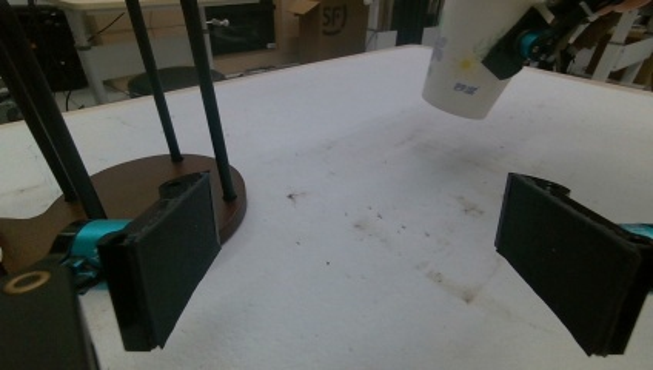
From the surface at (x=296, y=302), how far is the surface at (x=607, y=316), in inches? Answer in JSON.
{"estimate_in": 4.5}
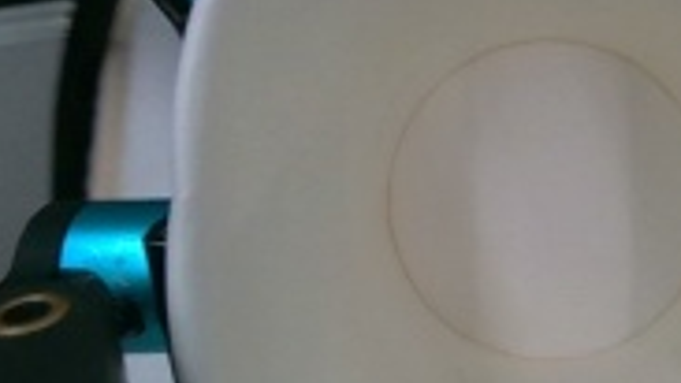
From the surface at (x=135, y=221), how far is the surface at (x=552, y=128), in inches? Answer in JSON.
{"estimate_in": 2.4}
